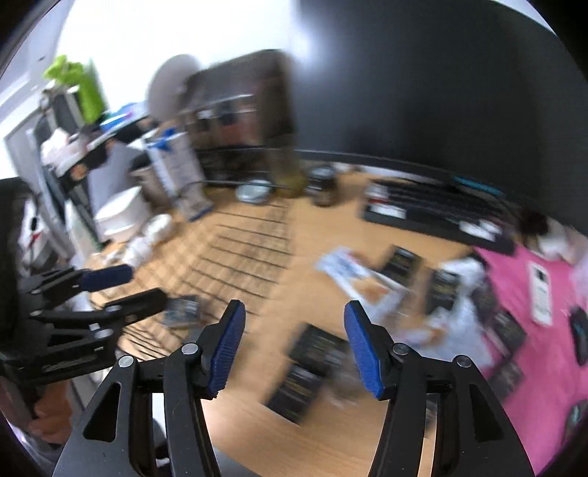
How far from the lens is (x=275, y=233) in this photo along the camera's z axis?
16.11 inches

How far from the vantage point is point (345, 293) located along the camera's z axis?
0.986 ft

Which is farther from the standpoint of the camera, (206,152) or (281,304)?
(206,152)

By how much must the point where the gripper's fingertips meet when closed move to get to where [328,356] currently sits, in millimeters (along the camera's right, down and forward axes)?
(38, 84, 95)

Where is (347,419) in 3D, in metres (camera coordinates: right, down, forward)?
(0.058, 0.186, 0.185)

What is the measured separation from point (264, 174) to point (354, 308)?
423 mm

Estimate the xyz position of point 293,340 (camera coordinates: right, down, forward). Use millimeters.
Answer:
(1, 108, 244)

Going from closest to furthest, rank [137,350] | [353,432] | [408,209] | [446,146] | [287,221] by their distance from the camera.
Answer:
1. [353,432]
2. [446,146]
3. [137,350]
4. [408,209]
5. [287,221]

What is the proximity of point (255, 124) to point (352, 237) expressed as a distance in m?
0.281

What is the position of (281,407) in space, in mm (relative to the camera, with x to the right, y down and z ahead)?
(-11, 167, 192)

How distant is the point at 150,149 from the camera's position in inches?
14.50

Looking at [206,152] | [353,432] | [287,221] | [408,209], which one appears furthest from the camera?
[206,152]

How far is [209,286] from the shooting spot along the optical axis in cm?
34.9

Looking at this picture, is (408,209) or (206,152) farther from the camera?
(206,152)

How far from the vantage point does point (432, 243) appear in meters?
0.327

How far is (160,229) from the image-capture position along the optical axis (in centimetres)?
43.4

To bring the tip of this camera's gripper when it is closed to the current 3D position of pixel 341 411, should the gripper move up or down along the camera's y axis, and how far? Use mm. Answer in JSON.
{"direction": "down", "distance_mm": 142}

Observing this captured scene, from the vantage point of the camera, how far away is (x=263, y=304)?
1.022 feet

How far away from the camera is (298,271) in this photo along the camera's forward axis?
1.118 ft

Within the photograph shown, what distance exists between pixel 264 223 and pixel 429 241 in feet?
0.992

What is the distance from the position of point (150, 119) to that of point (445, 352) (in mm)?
861

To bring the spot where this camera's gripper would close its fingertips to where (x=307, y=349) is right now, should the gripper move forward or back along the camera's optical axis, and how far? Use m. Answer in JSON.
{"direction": "forward", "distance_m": 0.105}

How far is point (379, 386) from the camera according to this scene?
62 millimetres

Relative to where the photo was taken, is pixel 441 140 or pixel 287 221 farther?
pixel 287 221

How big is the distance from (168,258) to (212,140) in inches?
11.32

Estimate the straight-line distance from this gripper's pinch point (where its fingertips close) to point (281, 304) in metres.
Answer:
0.183

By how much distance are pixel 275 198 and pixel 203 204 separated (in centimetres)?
16.6
